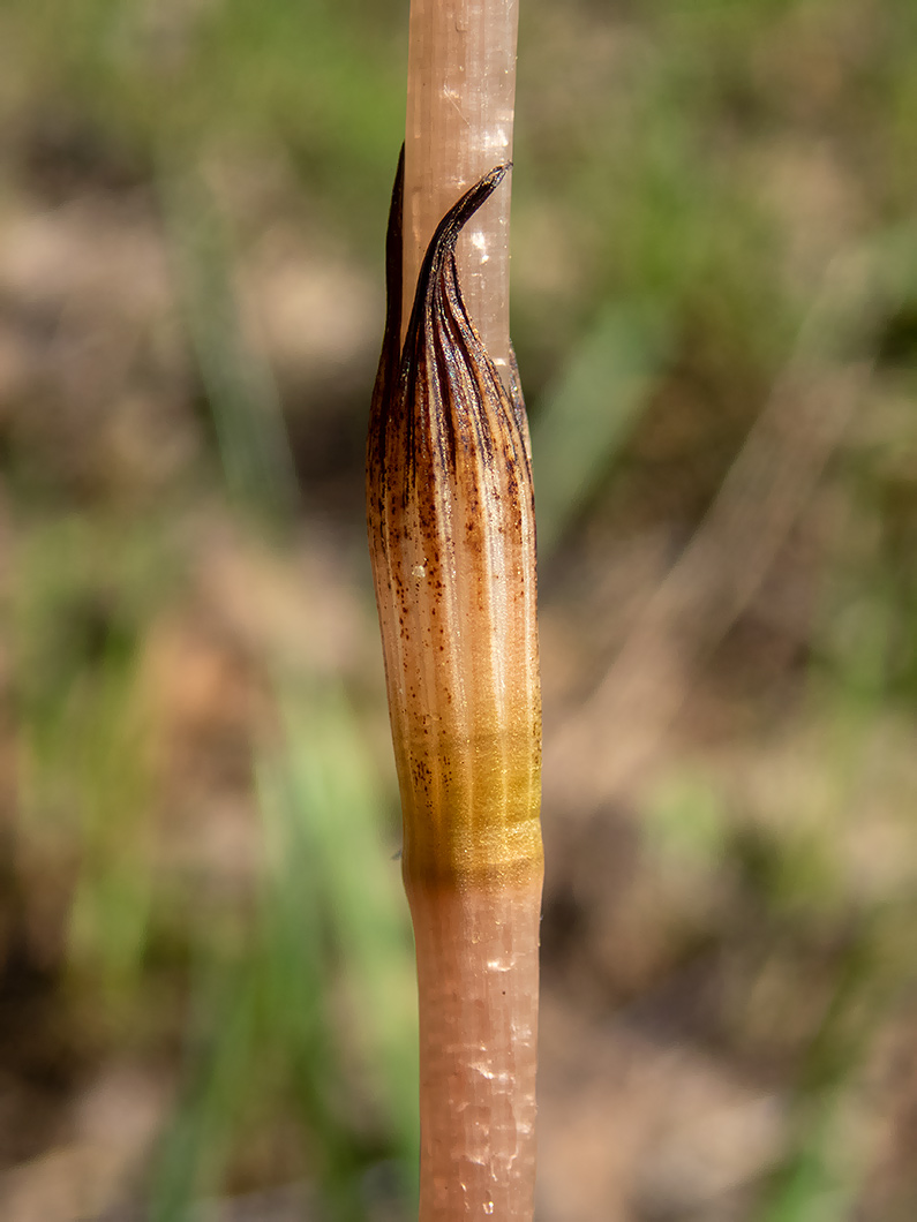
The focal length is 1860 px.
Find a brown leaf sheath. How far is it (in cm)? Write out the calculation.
Pixel: (455, 576)
Opposite edges: (401, 171), (474, 875)
Span in the image = √((474 − 401)² + (875 − 171)²) = 708 px
Physical span ≈ 2.1 cm
Distance = focal length × physical span / span in the image = 1860 × 2.1 / 708 = 5.5 cm
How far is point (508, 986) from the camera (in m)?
0.056
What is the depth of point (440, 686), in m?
0.055
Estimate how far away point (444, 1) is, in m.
0.054
